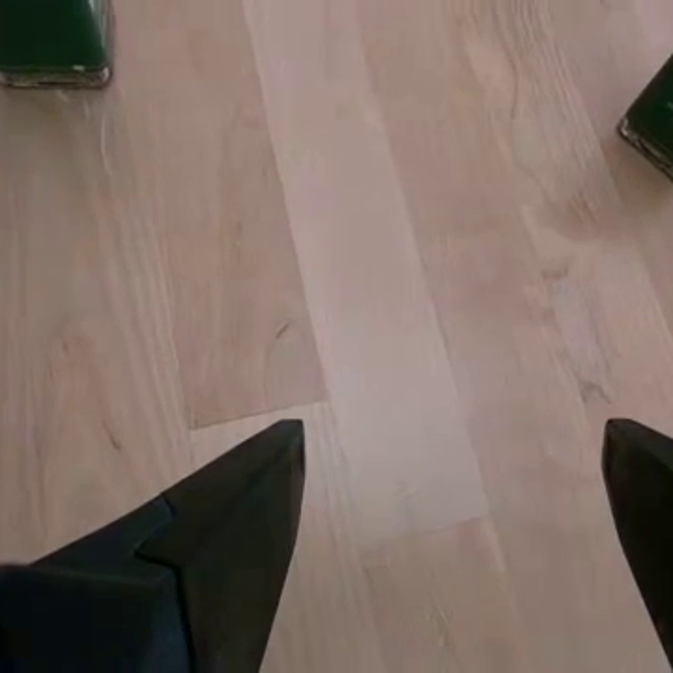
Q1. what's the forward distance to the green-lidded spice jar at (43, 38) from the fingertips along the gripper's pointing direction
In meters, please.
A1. 0.136 meters more.

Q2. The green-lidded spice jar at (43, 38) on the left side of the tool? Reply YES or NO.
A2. YES

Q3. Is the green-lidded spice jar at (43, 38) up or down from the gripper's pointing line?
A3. It's up.

